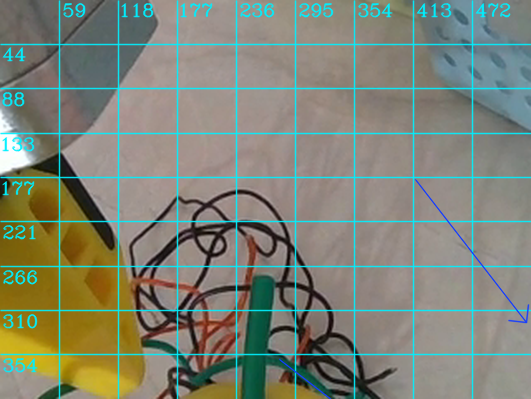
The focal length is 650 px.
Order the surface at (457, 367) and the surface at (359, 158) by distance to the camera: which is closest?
the surface at (457, 367)
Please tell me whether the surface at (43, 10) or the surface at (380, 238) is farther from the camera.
the surface at (380, 238)
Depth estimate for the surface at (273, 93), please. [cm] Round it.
~35 cm
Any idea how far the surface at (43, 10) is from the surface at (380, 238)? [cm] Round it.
~21 cm
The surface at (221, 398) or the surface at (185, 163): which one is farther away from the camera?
the surface at (185, 163)
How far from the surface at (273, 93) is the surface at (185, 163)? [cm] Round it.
~6 cm
